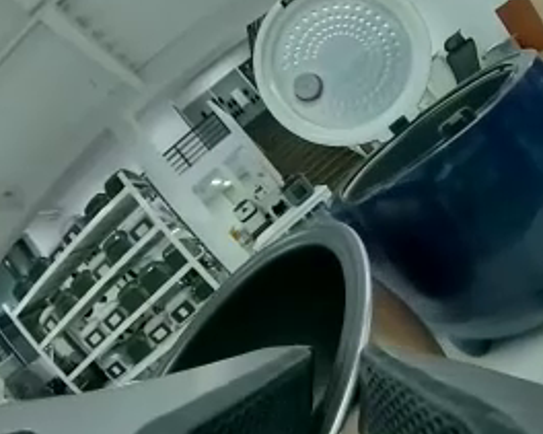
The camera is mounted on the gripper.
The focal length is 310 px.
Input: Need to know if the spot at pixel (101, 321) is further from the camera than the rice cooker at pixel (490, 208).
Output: Yes.
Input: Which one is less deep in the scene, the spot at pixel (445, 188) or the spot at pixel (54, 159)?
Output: spot at pixel (445, 188)
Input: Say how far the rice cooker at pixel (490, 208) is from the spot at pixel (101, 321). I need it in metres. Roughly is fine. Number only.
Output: 3.4
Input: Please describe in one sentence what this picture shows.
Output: A gripper holds the rim of a dark metal pot beside an open rice cooker, with shelves of appliances in the background of a bright room.
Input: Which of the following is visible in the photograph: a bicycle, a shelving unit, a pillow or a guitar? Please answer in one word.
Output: Shelving
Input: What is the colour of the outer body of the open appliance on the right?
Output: Dark blue
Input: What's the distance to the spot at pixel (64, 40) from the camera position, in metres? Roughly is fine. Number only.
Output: 2.0
